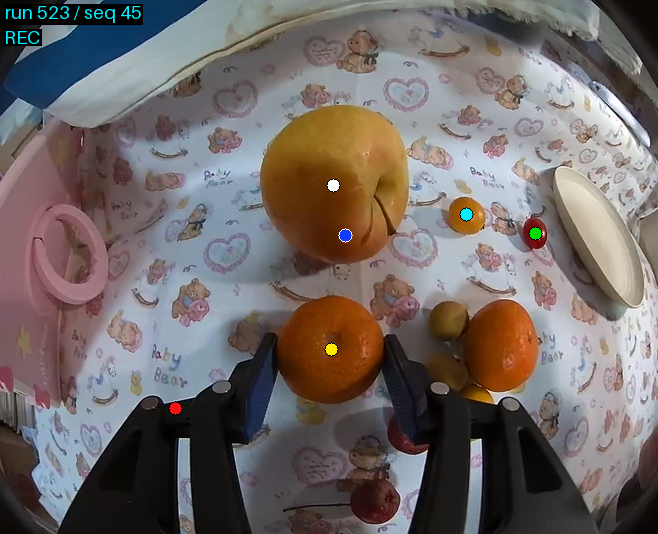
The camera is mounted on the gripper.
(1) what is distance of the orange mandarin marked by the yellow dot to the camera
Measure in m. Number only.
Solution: 0.097
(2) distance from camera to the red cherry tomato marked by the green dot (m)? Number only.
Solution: 0.154
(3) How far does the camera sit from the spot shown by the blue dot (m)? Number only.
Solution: 0.111
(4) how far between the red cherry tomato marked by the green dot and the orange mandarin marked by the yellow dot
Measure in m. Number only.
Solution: 0.190
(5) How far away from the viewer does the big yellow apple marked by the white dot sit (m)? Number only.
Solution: 0.099
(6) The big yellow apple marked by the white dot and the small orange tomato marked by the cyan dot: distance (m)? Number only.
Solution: 0.111
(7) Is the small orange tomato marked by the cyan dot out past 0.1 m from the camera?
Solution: Yes.
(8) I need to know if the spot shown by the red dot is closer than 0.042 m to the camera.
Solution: No.
